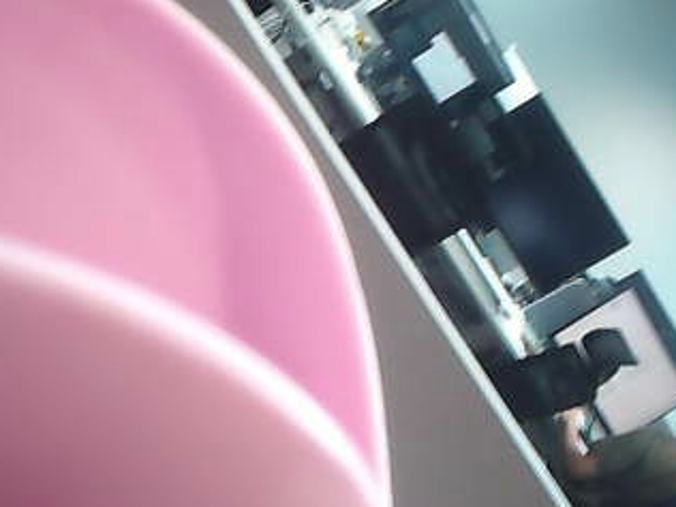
(1) Which one is deeper in the image, the point at <448, 101> or the point at <653, 219>? Answer in a sentence.
Solution: Of the two, the point at <653, 219> and the point at <448, 101>, the farther is the point at <653, 219>.
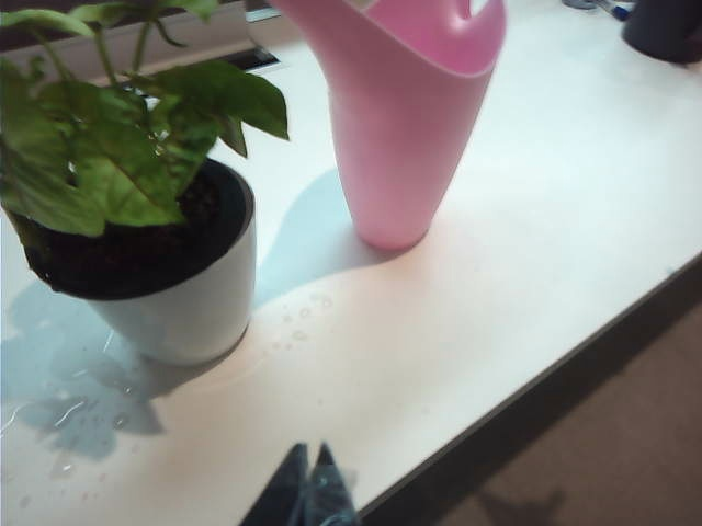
(2) Which one is deeper in the image, the point at <201, 123> or the point at <171, 459>? Answer in a sentence.
Solution: Of the two, the point at <171, 459> and the point at <201, 123>, the farther is the point at <171, 459>.
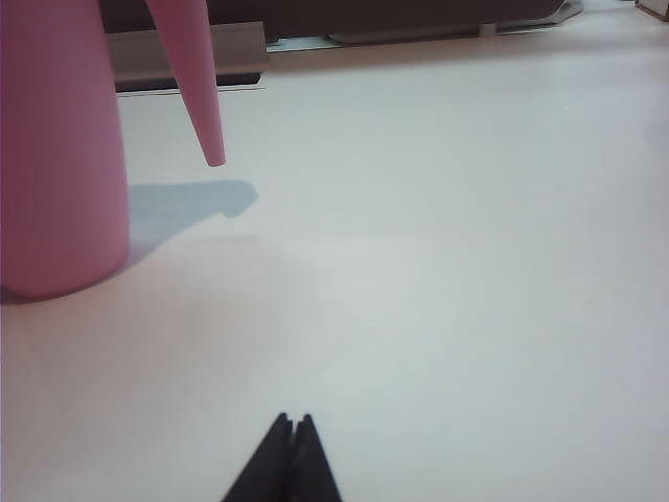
(3) Which one is deeper in the image, the point at <253, 76> or the thin curved handle near <193, 84>? Answer in a sentence.
Solution: Of the two, the thin curved handle near <193, 84> and the point at <253, 76>, the farther is the point at <253, 76>.
